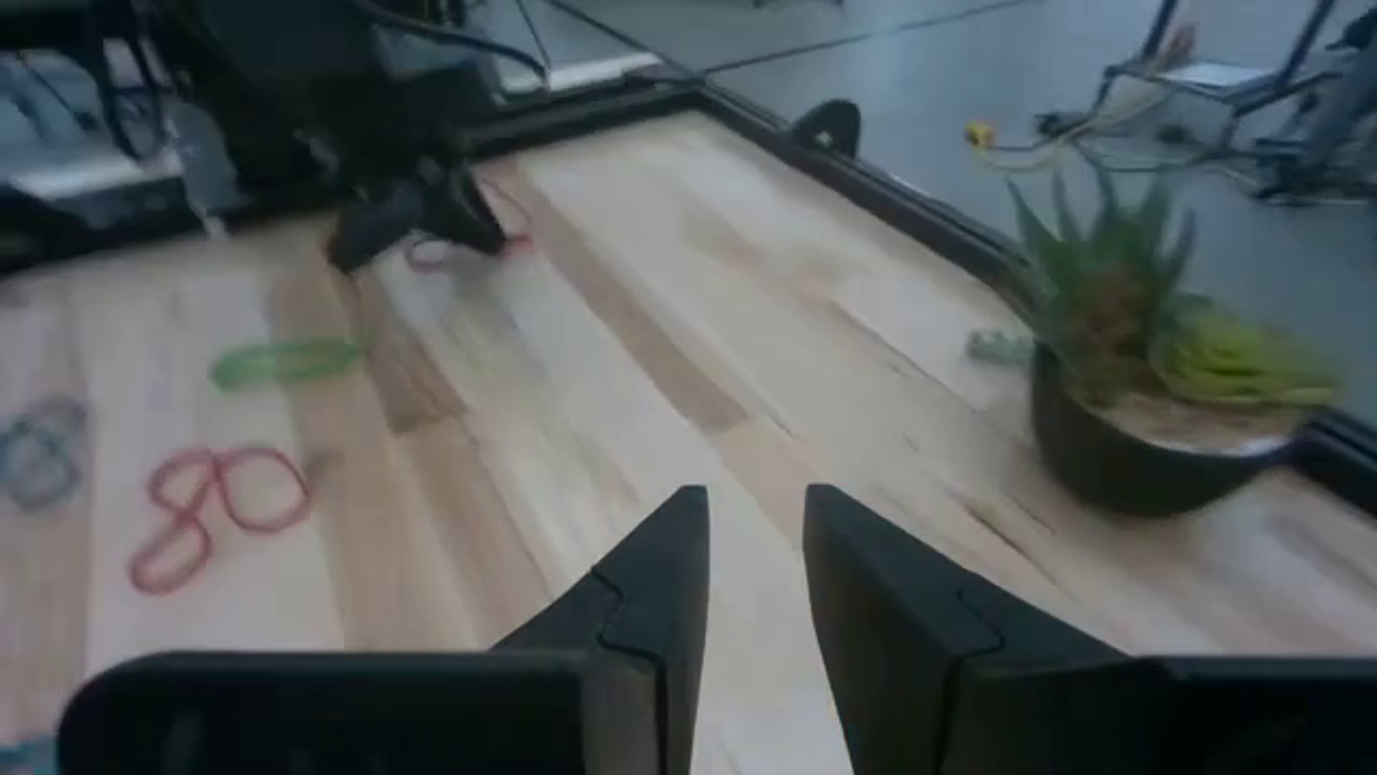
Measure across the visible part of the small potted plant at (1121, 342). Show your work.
Real size ≈ 13.8 cm
Opposite edges: (1018, 227), (1246, 482)
Apparent size = √((1246 - 1018)² + (482 - 227)²) = 342 px
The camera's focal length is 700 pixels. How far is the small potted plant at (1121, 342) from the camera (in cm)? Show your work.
Distance = focal length · real size / apparent size = 700 · 13.8 / 342 = 28.2 cm
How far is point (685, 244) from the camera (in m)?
0.489
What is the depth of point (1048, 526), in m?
0.307
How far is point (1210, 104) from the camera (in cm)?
265.8
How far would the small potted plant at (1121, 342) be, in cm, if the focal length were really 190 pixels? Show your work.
Distance = focal length · real size / apparent size = 190 · 13.8 / 342 = 7.7 cm
